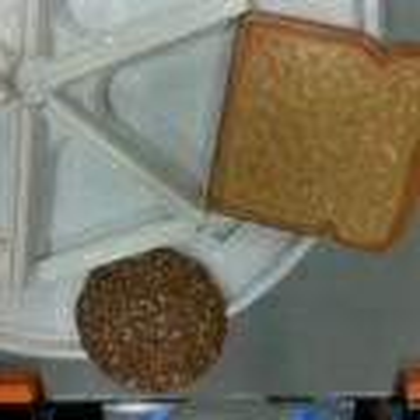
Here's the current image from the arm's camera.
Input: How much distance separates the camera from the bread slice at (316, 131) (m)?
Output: about 0.206 meters
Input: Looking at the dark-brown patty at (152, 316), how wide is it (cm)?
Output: about 7.1 centimeters
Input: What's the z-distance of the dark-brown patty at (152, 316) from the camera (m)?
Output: about 0.254 meters
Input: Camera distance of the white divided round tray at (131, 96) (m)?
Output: about 0.222 meters
